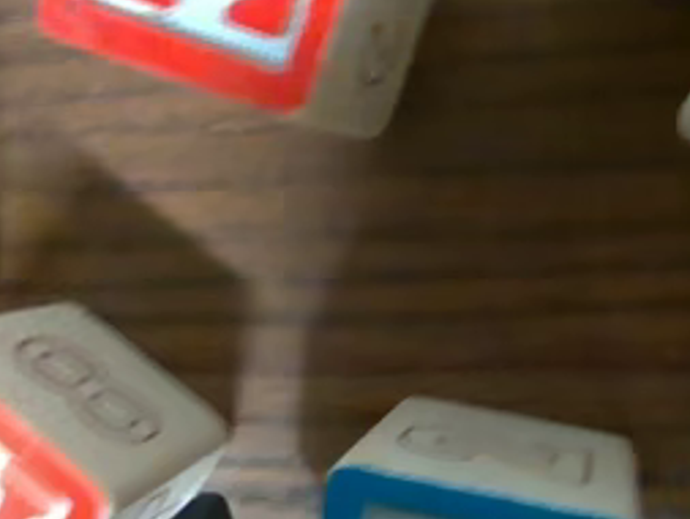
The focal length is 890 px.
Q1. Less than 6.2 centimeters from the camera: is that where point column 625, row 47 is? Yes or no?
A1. No

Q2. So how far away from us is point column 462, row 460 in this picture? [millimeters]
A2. 89 millimeters

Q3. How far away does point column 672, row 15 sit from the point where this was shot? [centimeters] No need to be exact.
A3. 10 centimeters

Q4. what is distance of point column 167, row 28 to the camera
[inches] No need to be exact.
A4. 3 inches

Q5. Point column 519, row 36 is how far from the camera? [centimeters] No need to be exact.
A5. 11 centimeters

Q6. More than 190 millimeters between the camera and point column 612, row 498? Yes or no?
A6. No

